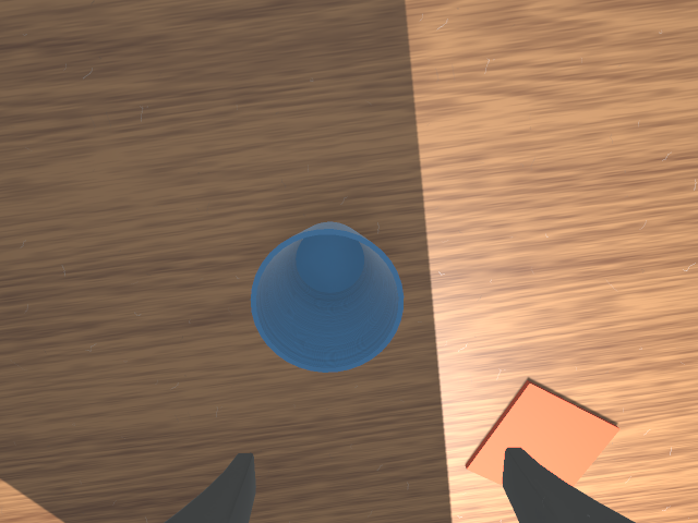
Between the tile near [543, 436] and the cup near [327, 299], which is further from where the shot was taken?
[A] the tile
[B] the cup
=> [A]
closer one? point [212, 309] / point [309, 15]
[A] point [212, 309]
[B] point [309, 15]
=> [B]
depth of point [295, 306]
[A] 11.0in
[B] 16.6in
[C] 25.1in
=> [A]
distance camera point [79, 257]
[A] 5.8in
[B] 55.1in
[C] 12.3in
[D] 26.0in
=> [C]
How far off is point [101, 169] from whoever took this picture?
[A] 6.2in
[B] 11.6in
=> [B]
Quick one: depth of point [613, 283]?
[A] 3.0in
[B] 27.1in
[C] 6.2in
[D] 13.0in
=> [D]
